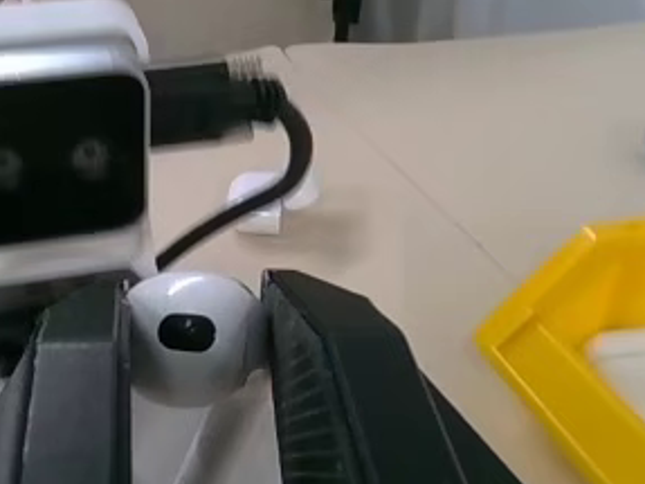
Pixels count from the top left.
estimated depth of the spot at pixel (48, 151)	0.17 m
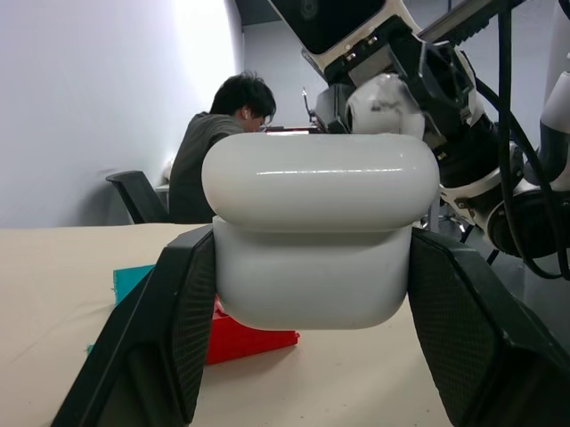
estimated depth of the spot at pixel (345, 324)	0.09 m
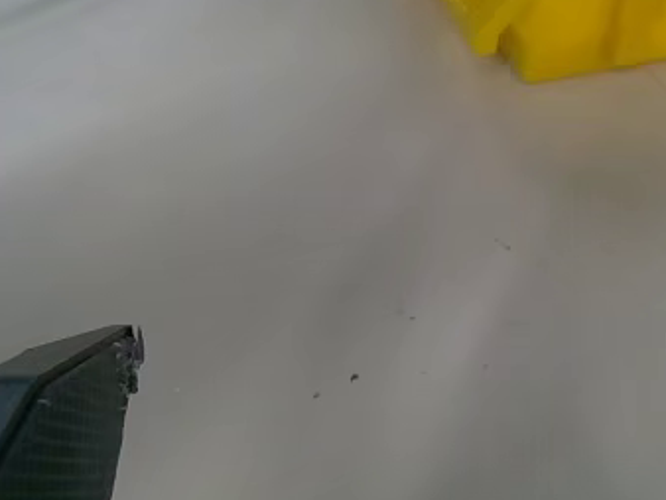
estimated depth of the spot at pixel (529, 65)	0.26 m
